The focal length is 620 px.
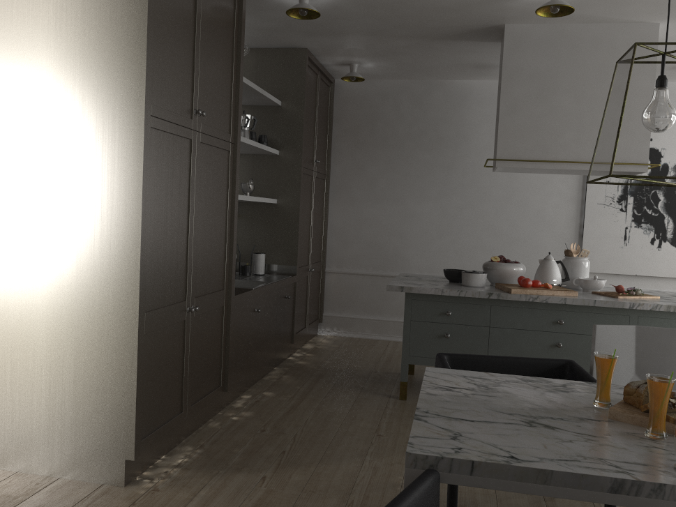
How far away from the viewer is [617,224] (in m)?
5.25

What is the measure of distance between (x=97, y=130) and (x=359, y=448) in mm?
1865

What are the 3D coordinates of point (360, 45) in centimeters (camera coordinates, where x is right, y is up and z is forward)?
(16, 152, 453)

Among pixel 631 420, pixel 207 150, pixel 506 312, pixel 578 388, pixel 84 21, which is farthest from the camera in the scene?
pixel 506 312

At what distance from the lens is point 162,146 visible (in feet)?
8.51

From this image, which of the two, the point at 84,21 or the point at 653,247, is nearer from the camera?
the point at 84,21

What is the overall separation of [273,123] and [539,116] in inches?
77.7

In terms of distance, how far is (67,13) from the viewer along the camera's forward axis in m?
2.42

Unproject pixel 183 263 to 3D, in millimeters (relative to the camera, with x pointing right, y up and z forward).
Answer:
(-715, -45, 2861)

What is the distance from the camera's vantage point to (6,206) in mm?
2517

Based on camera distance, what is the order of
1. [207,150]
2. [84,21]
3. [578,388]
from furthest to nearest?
[207,150]
[84,21]
[578,388]

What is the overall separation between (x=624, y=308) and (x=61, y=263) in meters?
2.97

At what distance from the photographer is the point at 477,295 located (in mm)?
3629

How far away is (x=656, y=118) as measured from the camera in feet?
5.58

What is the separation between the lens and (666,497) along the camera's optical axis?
4.41ft

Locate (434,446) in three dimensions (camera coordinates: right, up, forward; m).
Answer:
(0.23, -0.47, 1.50)

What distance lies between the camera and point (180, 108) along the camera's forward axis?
2.74m

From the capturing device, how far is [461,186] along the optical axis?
18.1ft

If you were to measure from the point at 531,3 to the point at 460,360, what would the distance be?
217 cm

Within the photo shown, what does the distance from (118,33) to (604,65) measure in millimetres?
2847

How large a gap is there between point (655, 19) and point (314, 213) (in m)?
2.88

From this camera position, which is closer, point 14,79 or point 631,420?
point 631,420

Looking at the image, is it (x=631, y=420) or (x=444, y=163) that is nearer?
(x=631, y=420)
